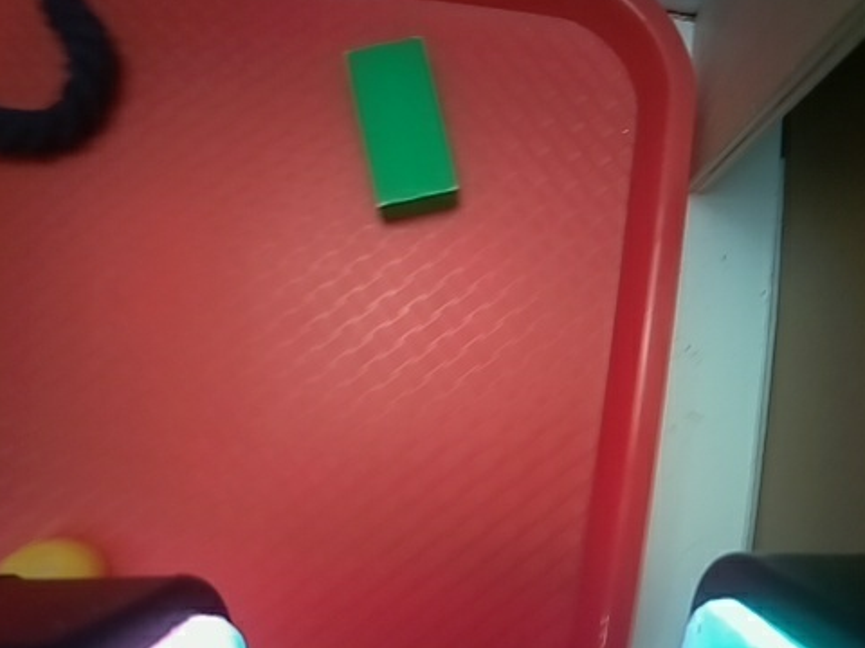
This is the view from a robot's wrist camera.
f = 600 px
**Question:** Is the green block at (402, 125) small enough across to fit a 7cm opening?
**Answer:** yes

**Question:** How much does the green block at (402, 125) measure along its longest side? [centimetres]
**Answer:** approx. 6.7cm

**Question:** what's the real distance the green block at (402, 125) to the red tray at (637, 409)
[centimetres]
**Answer:** approx. 13.7cm

